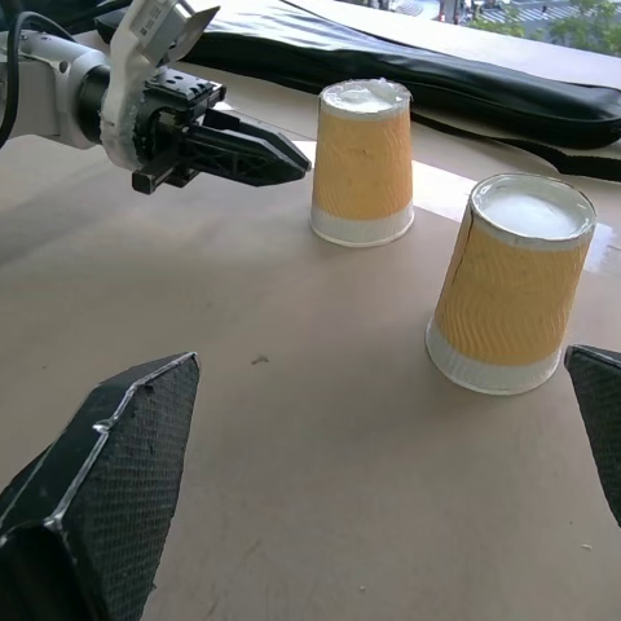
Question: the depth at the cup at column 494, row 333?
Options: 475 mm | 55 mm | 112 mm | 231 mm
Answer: 231 mm

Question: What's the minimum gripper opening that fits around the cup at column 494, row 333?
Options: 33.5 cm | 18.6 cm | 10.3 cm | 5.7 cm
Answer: 5.7 cm

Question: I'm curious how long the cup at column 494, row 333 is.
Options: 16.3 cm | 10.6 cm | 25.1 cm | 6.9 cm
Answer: 10.6 cm

